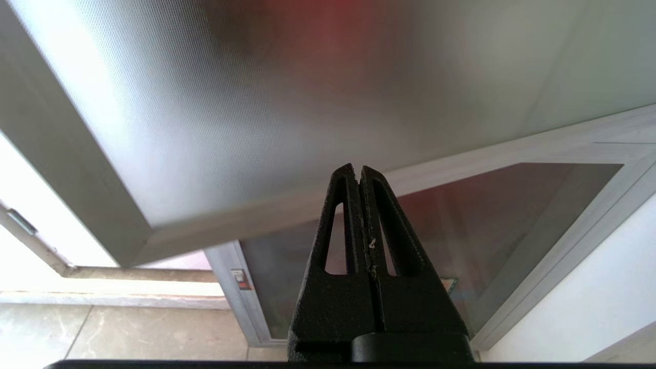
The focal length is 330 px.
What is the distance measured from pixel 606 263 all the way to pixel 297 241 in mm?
507

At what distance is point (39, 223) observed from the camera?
3.049 ft

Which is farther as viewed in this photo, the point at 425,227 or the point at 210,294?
the point at 210,294

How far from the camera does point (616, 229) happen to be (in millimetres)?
506

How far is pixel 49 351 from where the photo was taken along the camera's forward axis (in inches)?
43.06

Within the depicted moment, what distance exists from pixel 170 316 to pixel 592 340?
3.929ft

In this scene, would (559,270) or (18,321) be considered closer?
(559,270)

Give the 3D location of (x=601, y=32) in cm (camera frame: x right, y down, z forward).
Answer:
(26.0, -14.5, 31.4)

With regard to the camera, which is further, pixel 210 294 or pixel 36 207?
pixel 210 294

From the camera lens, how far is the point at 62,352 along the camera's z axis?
109.3cm

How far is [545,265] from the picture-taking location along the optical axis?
1.967ft

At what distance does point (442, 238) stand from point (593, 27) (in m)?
0.342

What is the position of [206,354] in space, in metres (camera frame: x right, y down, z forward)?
(-0.411, 0.569, 1.096)

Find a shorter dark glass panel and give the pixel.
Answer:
(512, 215)

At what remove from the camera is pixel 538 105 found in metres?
0.342

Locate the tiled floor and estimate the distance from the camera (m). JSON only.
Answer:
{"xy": [118, 333], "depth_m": 1.129}

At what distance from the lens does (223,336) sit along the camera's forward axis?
112.3 cm

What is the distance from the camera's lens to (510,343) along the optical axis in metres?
0.819

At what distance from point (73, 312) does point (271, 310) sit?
0.890 metres
